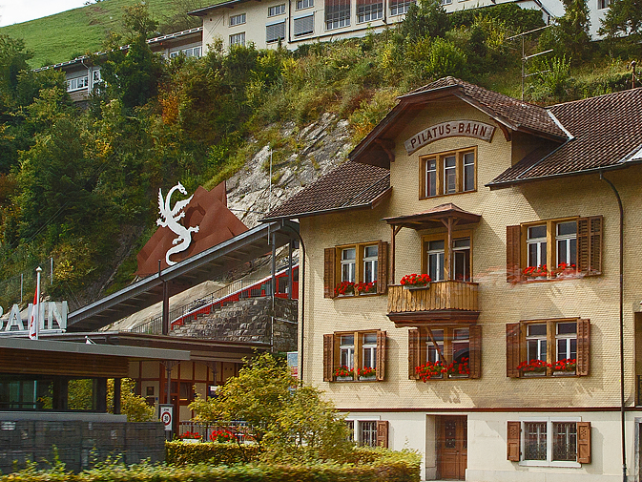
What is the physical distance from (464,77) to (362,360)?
89.7 ft

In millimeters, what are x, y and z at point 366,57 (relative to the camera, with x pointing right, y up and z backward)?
(2936, 11731, -68518)

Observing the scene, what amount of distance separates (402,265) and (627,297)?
8845mm

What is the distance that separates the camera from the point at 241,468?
16.7 metres

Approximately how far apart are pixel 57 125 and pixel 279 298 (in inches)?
1446

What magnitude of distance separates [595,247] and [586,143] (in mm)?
3771

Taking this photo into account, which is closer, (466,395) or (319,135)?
(466,395)

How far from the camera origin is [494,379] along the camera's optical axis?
35.2m

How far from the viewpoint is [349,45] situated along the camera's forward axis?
71.8m

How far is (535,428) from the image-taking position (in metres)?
34.3

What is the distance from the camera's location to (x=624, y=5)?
57715 millimetres

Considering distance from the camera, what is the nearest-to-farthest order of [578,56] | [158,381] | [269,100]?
[158,381] < [578,56] < [269,100]

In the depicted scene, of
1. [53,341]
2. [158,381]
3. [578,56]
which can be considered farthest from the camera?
[578,56]

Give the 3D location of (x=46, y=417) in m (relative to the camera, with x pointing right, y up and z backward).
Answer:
(-6.10, -3.93, -24.22)

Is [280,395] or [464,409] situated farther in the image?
[464,409]

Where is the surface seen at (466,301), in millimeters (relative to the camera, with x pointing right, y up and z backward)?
(4839, -1992, -35398)

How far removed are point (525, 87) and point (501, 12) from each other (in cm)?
815

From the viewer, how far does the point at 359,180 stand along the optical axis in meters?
41.1

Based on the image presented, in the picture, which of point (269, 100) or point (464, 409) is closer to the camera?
point (464, 409)

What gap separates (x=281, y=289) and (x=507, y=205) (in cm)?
1916

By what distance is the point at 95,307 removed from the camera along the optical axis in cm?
5331

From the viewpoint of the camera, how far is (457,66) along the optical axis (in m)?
61.7

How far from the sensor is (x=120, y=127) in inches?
3080
